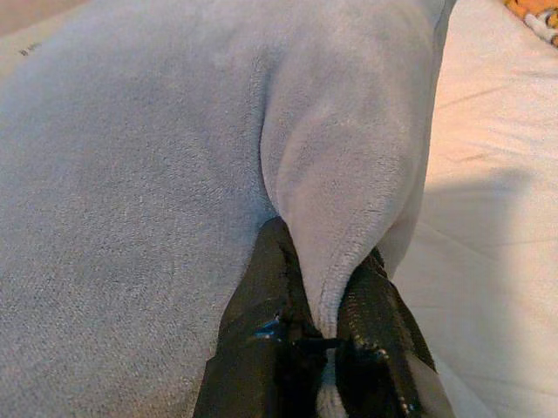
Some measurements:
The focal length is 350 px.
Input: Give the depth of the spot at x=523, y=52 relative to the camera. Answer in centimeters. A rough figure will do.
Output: 53 cm
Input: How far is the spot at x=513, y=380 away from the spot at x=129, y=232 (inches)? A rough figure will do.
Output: 10 in
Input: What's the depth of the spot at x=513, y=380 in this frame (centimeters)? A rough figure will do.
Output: 22 cm
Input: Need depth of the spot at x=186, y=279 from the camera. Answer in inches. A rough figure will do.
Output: 3 in
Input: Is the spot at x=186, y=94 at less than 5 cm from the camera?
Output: Nope
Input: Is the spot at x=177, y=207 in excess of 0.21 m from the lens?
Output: Nope
